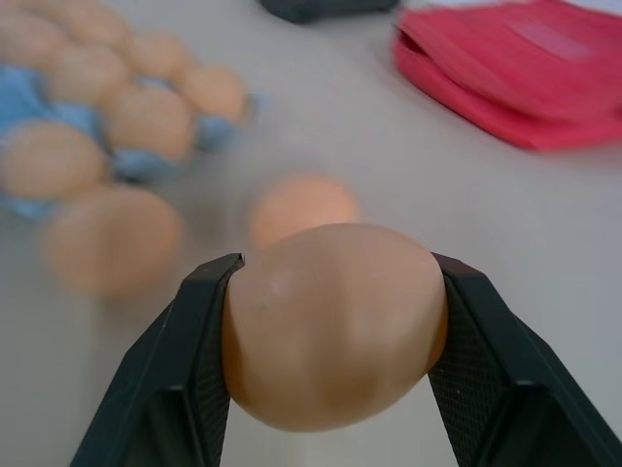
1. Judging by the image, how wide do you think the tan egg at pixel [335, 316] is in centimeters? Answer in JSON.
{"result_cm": 4.3}
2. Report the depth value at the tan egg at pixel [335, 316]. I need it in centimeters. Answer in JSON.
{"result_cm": 6.7}
